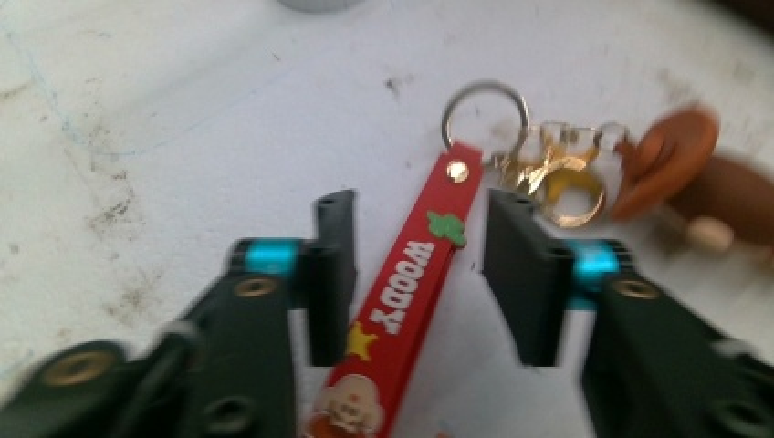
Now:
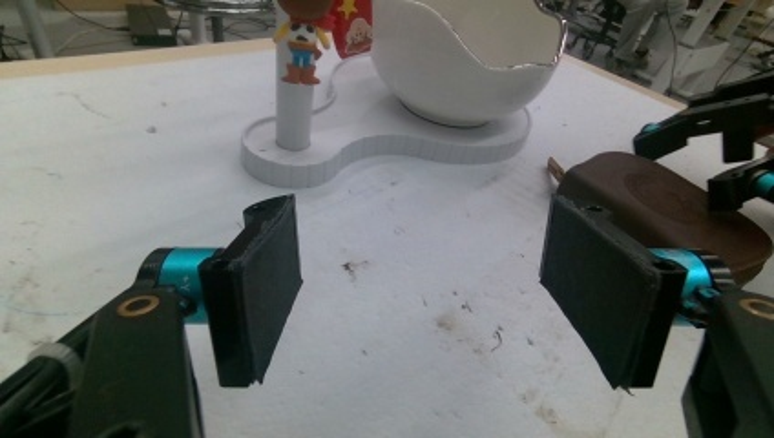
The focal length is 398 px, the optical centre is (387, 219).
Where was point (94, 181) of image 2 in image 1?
[138, 36]
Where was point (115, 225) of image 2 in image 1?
[163, 73]
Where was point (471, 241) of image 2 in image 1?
[539, 41]
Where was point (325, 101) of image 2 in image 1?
out of view
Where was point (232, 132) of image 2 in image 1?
out of view
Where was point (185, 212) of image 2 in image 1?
[223, 52]
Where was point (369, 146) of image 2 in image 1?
out of view
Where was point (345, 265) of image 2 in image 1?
[389, 83]
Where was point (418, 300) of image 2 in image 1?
[471, 110]
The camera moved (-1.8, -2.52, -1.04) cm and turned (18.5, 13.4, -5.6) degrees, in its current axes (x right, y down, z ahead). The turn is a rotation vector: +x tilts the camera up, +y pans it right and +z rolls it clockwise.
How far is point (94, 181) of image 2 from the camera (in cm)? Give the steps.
Same point in image 1: (138, 36)
Lens distortion: small
Corrected for the turn = (138, 36) rotated by (-18.5, -13.4, 5.6) degrees = (38, 128)
Parallax in x = 38 − 94 = -56 px
Pixels from centre = 38 − 387 = -349 px
Depth = (focal length × move right − pixels from centre × move ahead) / parallax = (398 × (-1.8) − (-349) × (-1.04)) / (-56) = (-716.4 − 362.96) / (-56) = -1079.36 / (-56) = 19.3 cm
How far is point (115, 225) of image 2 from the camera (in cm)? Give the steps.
Same point in image 1: (163, 73)
Lens distortion: small
Corrected for the turn = (163, 73) rotated by (-18.5, -13.4, 5.6) degrees = (56, 168)
Parallax in x = 56 − 115 = -59 px
Pixels from centre = 56 − 387 = -331 px
Depth = (focal length × move right − pixels from centre × move ahead) / parallax = (398 × (-1.8) − (-331) × (-1.04)) / (-59) = (-716.4 − 344.24) / (-59) = -1060.64 / (-59) = 18.0 cm
